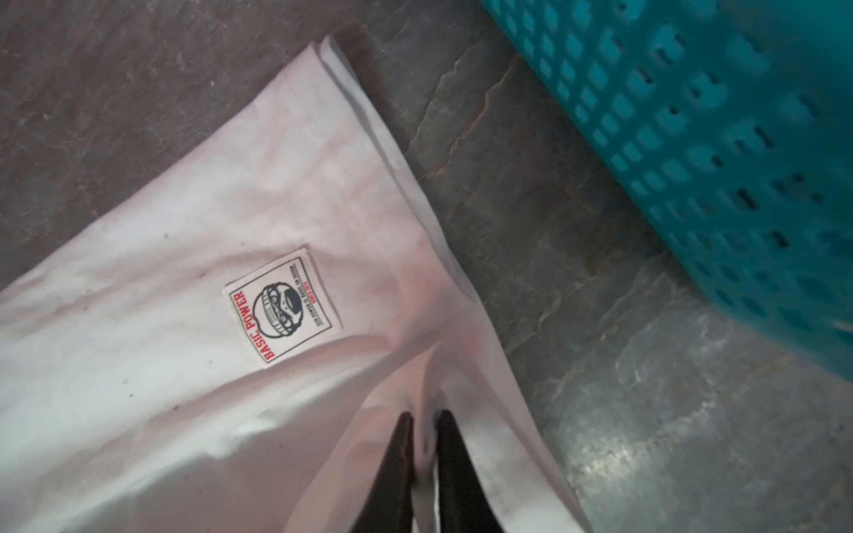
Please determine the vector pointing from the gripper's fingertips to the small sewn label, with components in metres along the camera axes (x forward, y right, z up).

(0.034, -0.060, 0.034)

